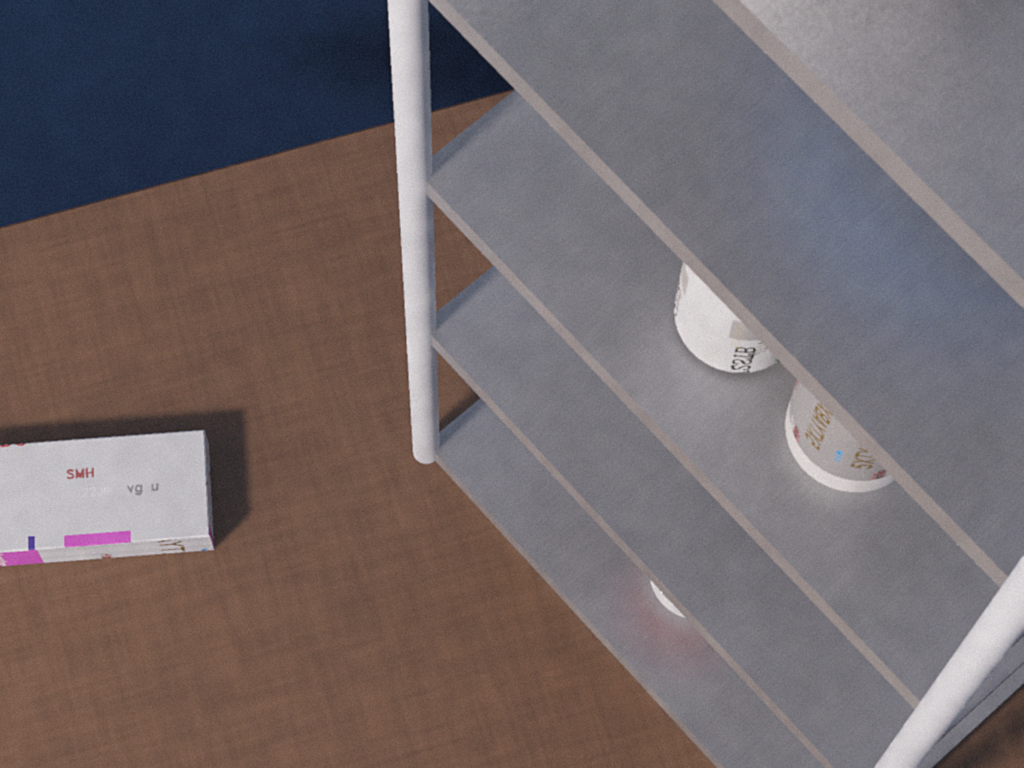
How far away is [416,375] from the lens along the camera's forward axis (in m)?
1.361

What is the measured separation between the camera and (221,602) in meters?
1.466

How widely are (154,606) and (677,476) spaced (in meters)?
0.333

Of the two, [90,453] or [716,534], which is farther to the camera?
[90,453]

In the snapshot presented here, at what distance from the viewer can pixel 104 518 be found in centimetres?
145.3

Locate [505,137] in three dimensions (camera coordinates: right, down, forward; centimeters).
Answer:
(-0.3, -10.4, 114.6)

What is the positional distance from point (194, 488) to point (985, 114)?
782 millimetres

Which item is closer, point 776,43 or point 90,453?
point 776,43

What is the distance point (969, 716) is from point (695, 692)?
14.6cm

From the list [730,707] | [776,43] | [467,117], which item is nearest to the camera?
[776,43]

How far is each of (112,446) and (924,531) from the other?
537mm

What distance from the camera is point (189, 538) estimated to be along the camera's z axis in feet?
4.761

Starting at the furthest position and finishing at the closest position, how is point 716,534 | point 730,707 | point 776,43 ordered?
1. point 730,707
2. point 716,534
3. point 776,43

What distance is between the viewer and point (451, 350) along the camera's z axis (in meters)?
1.308

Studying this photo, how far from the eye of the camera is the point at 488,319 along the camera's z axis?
4.309 feet

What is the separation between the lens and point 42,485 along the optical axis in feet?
4.784

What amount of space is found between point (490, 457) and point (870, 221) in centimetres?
57.0

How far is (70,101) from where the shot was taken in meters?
1.997

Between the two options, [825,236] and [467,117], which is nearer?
[825,236]

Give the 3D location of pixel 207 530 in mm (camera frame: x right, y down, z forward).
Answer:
(-163, 78, 1451)

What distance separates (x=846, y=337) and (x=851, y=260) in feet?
0.093

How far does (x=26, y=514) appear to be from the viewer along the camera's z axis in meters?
1.453

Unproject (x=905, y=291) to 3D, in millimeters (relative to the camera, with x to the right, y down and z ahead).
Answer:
(135, -32, 928)
